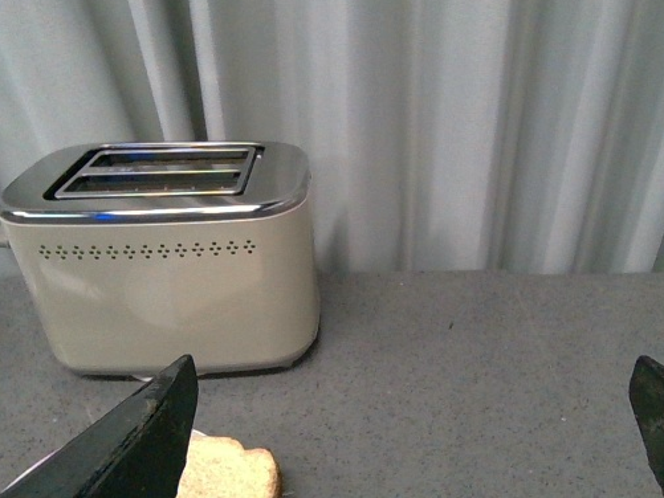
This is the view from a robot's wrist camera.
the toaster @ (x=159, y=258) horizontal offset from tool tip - 6.6 inches left
